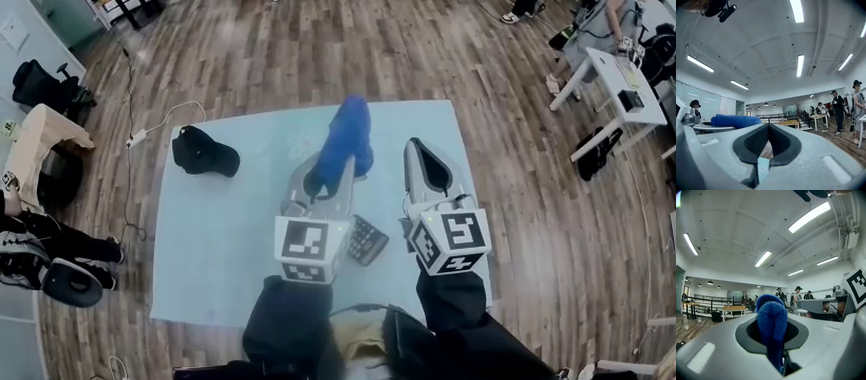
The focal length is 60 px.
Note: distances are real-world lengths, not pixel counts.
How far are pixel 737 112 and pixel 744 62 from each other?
3.89m

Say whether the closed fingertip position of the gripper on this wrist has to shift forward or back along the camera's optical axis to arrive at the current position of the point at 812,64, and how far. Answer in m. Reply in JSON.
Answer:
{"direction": "forward", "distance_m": 1.751}

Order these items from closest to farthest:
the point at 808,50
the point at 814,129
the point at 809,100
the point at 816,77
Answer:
1. the point at 808,50
2. the point at 814,129
3. the point at 816,77
4. the point at 809,100

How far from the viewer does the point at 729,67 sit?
241.3 cm

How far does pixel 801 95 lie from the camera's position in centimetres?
335.2

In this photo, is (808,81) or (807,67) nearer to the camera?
(807,67)

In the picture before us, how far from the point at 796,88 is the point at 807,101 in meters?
2.85

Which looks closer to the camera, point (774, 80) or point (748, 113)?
point (774, 80)

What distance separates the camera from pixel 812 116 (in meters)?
2.81

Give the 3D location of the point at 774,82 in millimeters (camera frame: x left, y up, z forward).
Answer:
(-242, 916, 4177)

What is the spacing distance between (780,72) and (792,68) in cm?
124.6

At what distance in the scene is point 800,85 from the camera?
3.52 m

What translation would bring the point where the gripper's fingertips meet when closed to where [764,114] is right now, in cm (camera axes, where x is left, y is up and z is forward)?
(58.4, -181.5, 514.3)

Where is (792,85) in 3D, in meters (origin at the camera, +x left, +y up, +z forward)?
(-1.495, 0.627, 3.686)

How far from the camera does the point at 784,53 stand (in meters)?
2.17

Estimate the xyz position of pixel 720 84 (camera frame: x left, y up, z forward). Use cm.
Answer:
(312.6, 69.6, 272.7)

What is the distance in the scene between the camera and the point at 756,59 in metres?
2.40

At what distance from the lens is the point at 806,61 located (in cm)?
242.0

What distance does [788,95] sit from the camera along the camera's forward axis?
3.63m

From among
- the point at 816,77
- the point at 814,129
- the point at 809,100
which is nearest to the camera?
the point at 814,129

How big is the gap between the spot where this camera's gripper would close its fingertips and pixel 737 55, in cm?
299.8

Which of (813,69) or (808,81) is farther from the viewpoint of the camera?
(808,81)

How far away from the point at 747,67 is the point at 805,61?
3.09 metres

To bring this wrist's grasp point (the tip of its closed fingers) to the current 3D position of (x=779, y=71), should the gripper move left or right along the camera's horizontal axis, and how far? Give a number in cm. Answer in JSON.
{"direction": "right", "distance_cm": 37.1}

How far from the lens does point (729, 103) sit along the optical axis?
10.057ft

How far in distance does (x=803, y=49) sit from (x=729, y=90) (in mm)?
4739

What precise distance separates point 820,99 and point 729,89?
8.24 m
